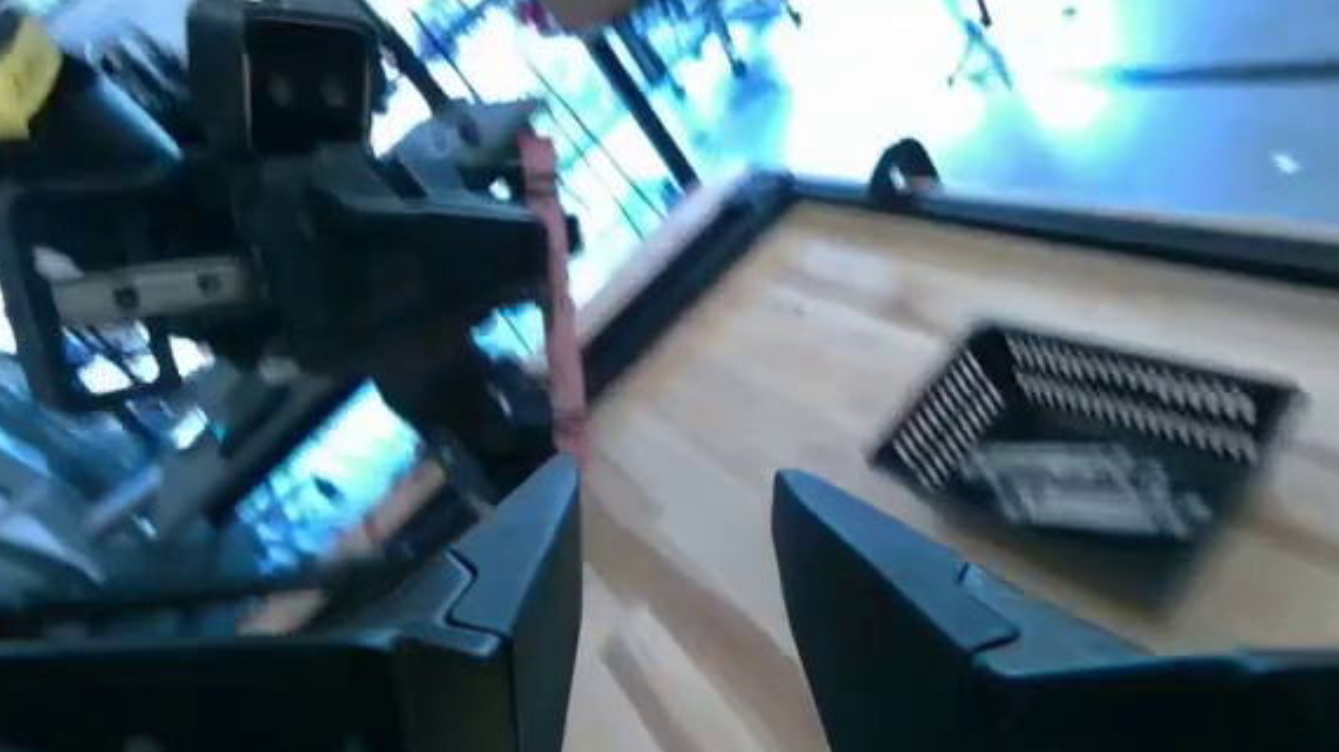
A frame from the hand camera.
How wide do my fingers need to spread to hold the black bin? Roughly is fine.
4 inches
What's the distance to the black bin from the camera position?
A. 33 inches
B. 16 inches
B. 16 inches
